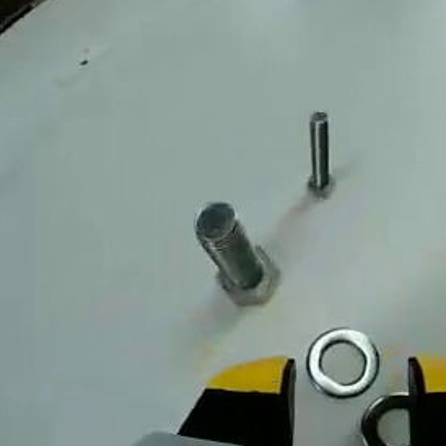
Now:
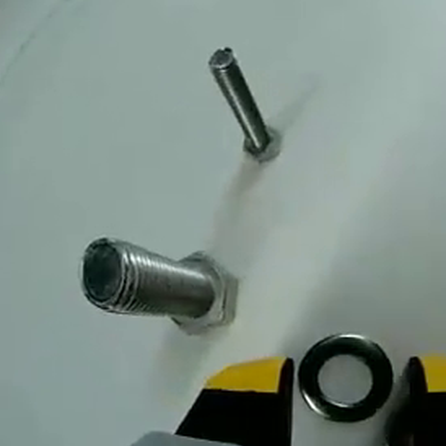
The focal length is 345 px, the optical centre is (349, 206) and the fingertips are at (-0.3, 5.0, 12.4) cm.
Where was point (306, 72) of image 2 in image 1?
[359, 135]
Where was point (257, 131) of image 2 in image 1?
[322, 173]
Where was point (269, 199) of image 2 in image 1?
[315, 228]
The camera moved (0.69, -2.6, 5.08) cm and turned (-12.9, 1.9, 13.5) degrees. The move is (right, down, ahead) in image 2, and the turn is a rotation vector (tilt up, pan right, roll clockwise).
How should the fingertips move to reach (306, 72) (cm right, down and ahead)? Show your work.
Match in image 1: (359, 135)
Lens distortion: too large to triangulate
Depth ≈ 16.6 cm
Right of the camera ≈ -2.2 cm
Down from the camera ≈ -6.9 cm
Offset = (right, down, depth) − fingertips = (-2.2, -6.9, 16.6) − (-0.3, 5.0, 12.4) = (-1.9, -11.9, 4.2) cm
Between the fingers? no
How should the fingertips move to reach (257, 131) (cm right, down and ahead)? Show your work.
Match in image 1: (322, 173)
Lens distortion: too large to triangulate
Depth ≈ 13.6 cm
Right of the camera ≈ -3.8 cm
Down from the camera ≈ -3.1 cm
Offset = (right, down, depth) − fingertips = (-3.8, -3.1, 13.6) − (-0.3, 5.0, 12.4) = (-3.5, -8.1, 1.2) cm
Between the fingers? no
